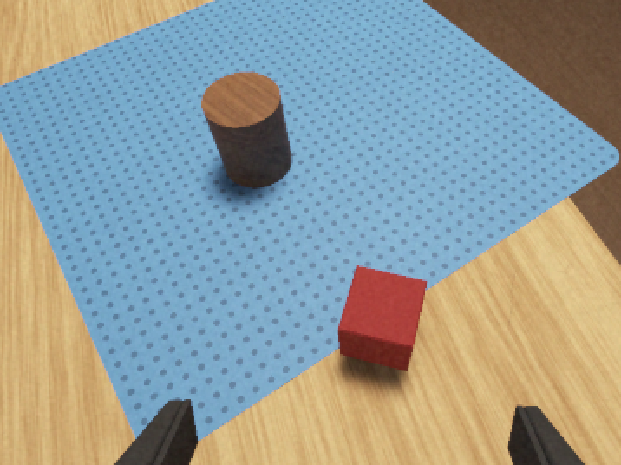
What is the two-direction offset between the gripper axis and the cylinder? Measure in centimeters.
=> 5.8 left / 4.9 up
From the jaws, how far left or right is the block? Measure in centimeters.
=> 1.2 right
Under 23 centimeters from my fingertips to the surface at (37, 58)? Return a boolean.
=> False
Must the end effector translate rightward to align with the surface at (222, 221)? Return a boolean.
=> False
